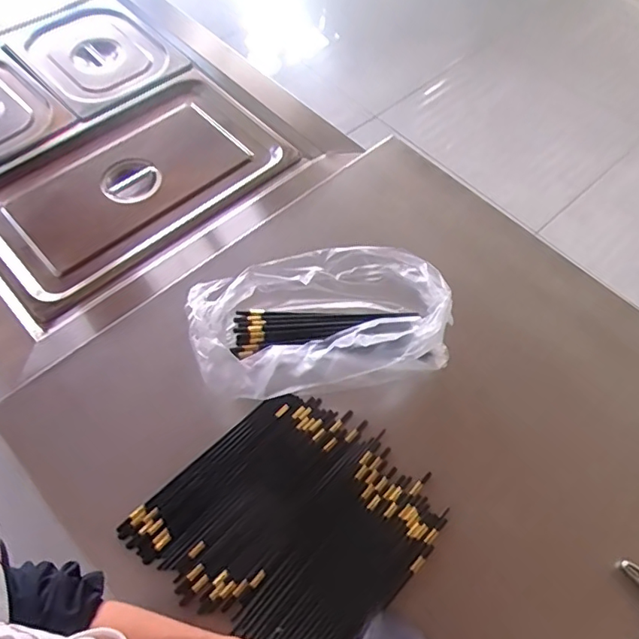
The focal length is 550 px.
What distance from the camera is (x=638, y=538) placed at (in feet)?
2.945

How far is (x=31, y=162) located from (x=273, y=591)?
0.834 m

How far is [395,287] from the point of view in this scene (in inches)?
31.24

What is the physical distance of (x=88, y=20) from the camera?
52.47 inches

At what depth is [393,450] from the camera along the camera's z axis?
0.709 meters

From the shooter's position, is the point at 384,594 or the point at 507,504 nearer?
the point at 384,594

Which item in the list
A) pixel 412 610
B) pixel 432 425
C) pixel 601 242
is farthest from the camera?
pixel 601 242

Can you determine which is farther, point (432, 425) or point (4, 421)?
point (432, 425)

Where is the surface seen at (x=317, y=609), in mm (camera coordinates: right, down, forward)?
(-2, 323, 610)

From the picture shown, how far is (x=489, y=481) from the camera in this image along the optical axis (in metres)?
0.927

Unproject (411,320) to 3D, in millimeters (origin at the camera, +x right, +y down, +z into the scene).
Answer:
(118, 1, 701)

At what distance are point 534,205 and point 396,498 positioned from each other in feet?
4.636

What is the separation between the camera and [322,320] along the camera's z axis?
2.642 feet

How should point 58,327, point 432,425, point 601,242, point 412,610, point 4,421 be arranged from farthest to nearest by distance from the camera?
point 601,242
point 432,425
point 58,327
point 4,421
point 412,610

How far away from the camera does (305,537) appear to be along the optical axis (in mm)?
645

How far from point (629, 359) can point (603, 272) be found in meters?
0.981

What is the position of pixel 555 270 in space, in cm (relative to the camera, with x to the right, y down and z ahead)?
(36.2, -7.5, 83.9)

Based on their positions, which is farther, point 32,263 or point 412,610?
point 32,263

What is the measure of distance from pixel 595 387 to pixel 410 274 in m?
0.387

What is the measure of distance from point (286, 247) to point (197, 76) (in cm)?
55.3

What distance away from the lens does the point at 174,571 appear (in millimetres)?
626

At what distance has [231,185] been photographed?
978 mm

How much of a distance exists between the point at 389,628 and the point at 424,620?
0.158 m
